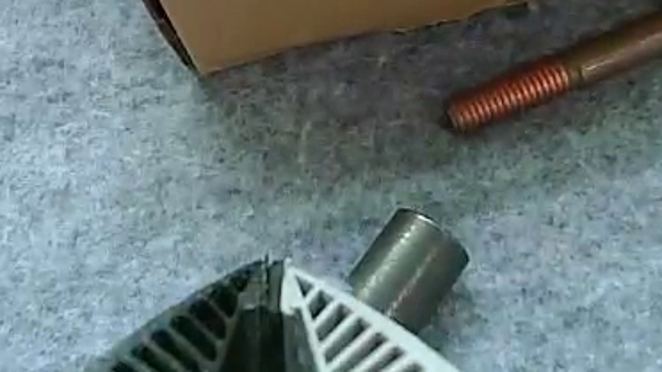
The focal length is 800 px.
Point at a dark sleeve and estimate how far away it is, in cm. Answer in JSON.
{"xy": [411, 266], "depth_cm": 15.3}
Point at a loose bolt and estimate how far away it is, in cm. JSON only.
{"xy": [614, 52], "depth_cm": 17.3}
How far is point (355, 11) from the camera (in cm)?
18.0
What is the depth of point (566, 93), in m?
0.17
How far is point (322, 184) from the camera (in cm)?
17.9
